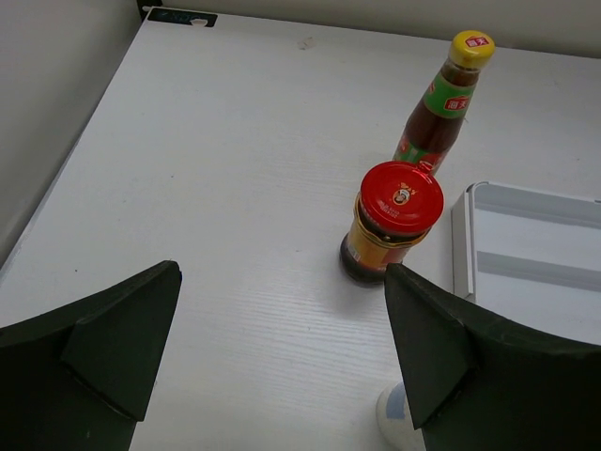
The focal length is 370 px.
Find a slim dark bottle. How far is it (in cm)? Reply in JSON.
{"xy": [435, 122], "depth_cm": 34.6}
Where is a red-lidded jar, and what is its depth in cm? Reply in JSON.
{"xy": [399, 202], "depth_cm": 28.3}
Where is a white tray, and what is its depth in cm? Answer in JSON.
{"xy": [527, 244], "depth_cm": 41.0}
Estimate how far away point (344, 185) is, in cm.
45.2
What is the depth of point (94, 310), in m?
0.094
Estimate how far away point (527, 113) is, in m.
0.515
